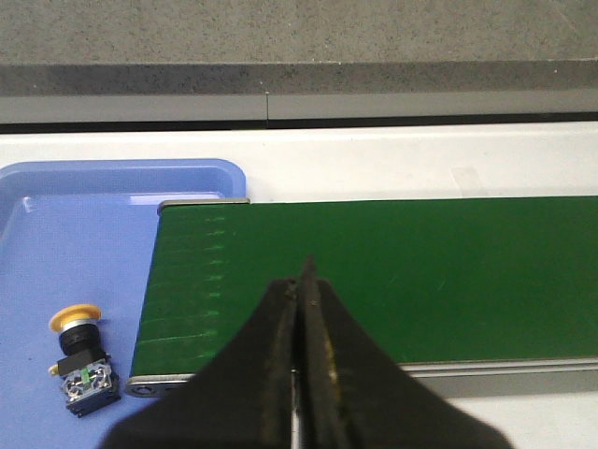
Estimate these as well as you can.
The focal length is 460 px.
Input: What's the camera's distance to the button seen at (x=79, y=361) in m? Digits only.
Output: 0.347
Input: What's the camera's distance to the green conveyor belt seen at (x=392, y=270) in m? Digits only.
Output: 0.365
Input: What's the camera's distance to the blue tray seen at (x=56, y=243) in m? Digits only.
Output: 0.449
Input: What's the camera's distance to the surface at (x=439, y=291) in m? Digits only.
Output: 0.354
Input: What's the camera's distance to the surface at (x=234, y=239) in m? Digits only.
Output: 0.379
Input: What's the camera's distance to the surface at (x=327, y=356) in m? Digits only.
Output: 0.078
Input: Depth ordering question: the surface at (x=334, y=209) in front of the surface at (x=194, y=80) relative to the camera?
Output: Yes
